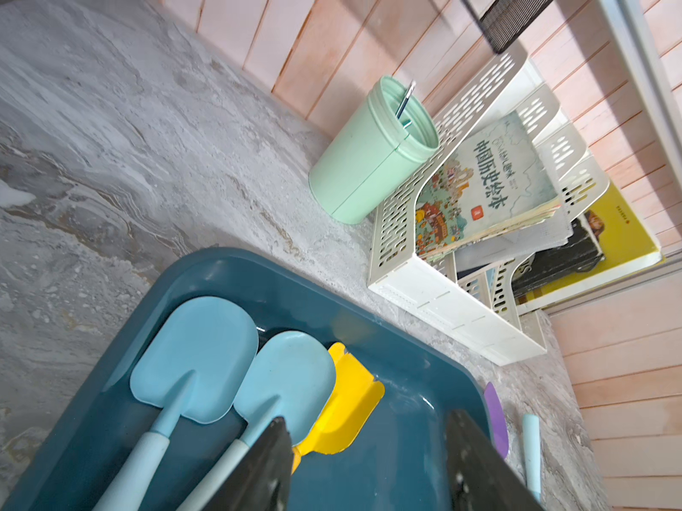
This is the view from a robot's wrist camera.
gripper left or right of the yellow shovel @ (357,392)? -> Right.
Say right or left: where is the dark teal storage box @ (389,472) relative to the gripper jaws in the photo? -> Right.
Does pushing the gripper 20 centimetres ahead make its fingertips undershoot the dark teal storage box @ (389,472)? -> No.
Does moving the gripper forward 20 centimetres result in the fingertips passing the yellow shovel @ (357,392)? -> Yes.
